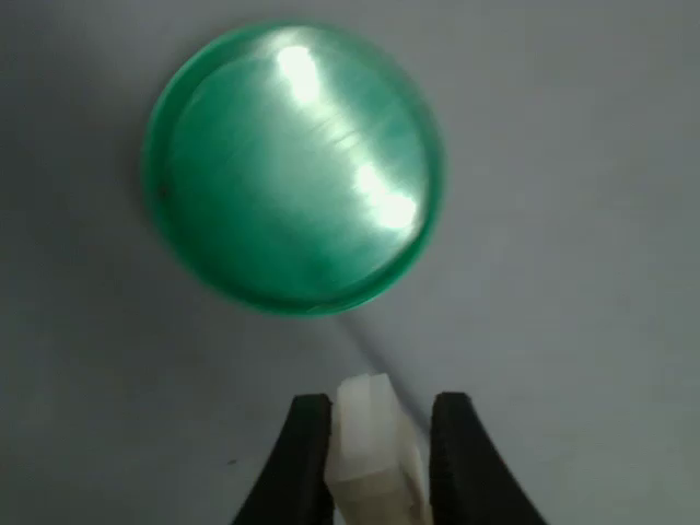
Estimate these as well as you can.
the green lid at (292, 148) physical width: 8.9 cm
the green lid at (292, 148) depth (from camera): 19.8 cm
